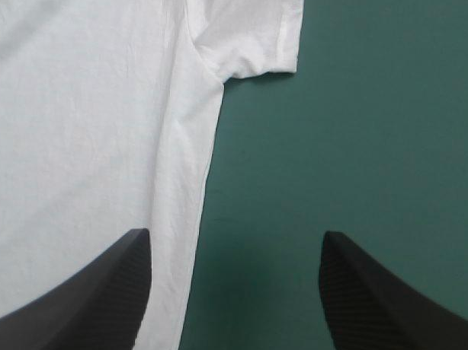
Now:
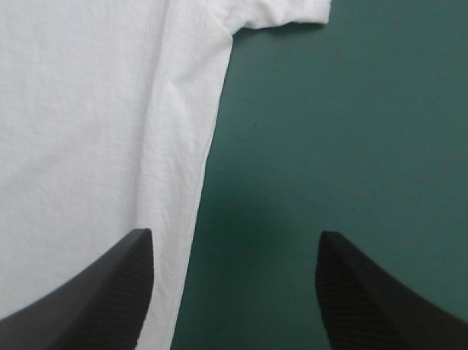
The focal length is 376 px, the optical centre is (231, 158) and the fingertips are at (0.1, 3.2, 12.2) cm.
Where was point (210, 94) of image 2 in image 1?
[207, 129]
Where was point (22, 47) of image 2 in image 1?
[61, 99]
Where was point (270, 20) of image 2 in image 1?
[252, 71]
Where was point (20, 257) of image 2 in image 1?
[58, 267]
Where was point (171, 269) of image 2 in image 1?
[180, 270]
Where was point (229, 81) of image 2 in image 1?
[222, 119]
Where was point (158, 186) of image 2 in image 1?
[168, 202]
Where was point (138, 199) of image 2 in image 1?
[152, 214]
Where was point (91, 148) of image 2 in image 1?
[114, 175]
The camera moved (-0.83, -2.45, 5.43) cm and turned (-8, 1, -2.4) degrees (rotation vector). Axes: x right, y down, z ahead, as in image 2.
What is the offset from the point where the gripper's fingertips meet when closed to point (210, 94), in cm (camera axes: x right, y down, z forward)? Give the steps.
In image 1: (207, 129)
Lens distortion: small
Without the rotation = (207, 129) rotated by (8, -1, 2.4) degrees = (202, 74)
Shift in y = 74 - 94 = -20 px
Pixels from centre = 74 - 158 = -84 px
Depth = (focal length × move down - pixels from centre × move ahead) / shift = (376 × (-2.45) - (-84) × 5.43) / (-20) = (-921.2 - (-456.12)) / (-20) = -465.08 / (-20) = 23.3 cm
Right of the camera = (x - centre x) × depth / focal length = (210 - 231) × 23.3 / 376 = -1.3 cm
Down from the camera = (y - centre y) × depth / focal length = (94 - 158) × 23.3 / 376 = -4.0 cm
Offset = (right, down, depth) - fingertips = (-1.3, -4.0, 23.3) - (0.1, 3.2, 12.2) = (-1.4, -7.2, 11.1) cm
Is that point where the fingertips would close? no
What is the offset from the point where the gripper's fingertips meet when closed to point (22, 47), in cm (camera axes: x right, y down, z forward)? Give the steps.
In image 1: (61, 99)
Lens distortion: small
Without the rotation = (61, 99) rotated by (8, -1, 2.4) degrees = (51, 35)
Shift in x = 51 - 22 = 29 px
Pixels from centre = 51 - 231 = -180 px
Depth = (focal length × move right - pixels from centre × move ahead) / shift = (376 × (-0.83) - (-180) × 5.43) / 29 = (-312.08 - (-977.4)) / 29 = 665.32 / 29 = 22.9 cm
Right of the camera = (x - centre x) × depth / focal length = (22 - 231) × 22.9 / 376 = -12.7 cm
Down from the camera = (y - centre y) × depth / focal length = (47 - 158) × 22.9 / 376 = -6.8 cm
Offset = (right, down, depth) - fingertips = (-12.7, -6.8, 22.9) - (0.1, 3.2, 12.2) = (-12.8, -10.0, 10.7) cm
Is that point where the fingertips would close? no
